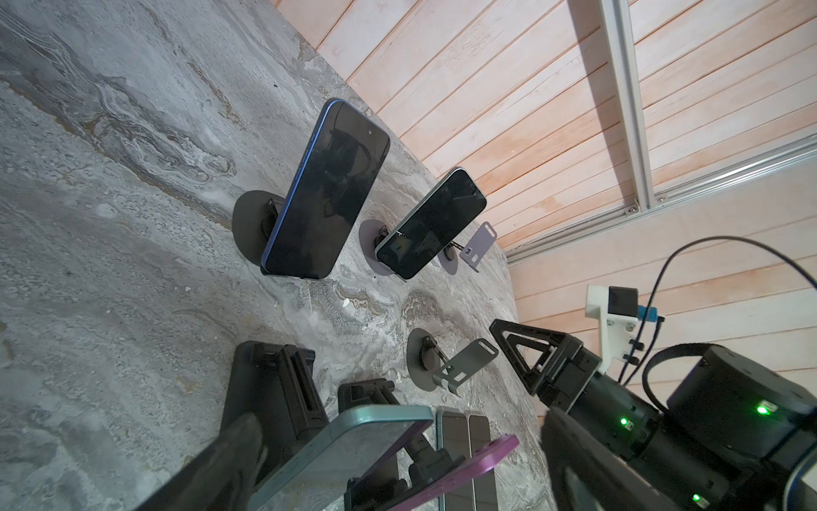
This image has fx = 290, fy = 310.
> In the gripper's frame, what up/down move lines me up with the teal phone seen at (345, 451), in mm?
58 millimetres down
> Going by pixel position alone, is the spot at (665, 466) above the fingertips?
no
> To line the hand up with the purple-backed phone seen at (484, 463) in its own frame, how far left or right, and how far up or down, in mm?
56 millimetres to the right and 114 millimetres down
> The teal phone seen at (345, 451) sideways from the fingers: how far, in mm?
29 millimetres to the left
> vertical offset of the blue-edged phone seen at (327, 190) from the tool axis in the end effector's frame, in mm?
30 millimetres up
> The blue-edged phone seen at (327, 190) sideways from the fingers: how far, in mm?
61 millimetres to the left
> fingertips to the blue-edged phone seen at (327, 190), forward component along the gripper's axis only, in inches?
~6.8 inches
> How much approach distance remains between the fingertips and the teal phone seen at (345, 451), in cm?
~2.7 centimetres
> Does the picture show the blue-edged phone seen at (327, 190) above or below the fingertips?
above
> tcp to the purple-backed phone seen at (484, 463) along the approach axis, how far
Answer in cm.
~5.3 centimetres
